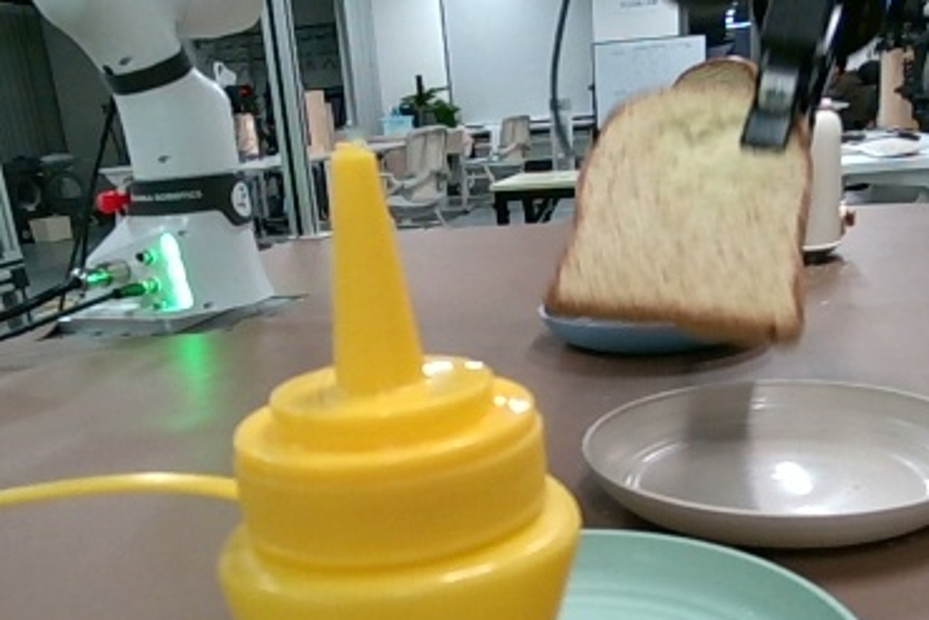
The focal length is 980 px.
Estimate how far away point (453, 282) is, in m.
1.135
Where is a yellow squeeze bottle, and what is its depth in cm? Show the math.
Pixel: (395, 566)
Edge pixels: (225, 557), (553, 619)
Size in pixels = √((553 − 225)² + (619 − 557)²) = 334 px
Real size ≈ 3.5 cm
Depth = focal length × real size / size in pixels = 980 × 3.5 / 334 = 10.3 cm
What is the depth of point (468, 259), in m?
1.301
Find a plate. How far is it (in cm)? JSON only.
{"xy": [779, 460], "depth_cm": 50.5}
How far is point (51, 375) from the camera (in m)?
0.832
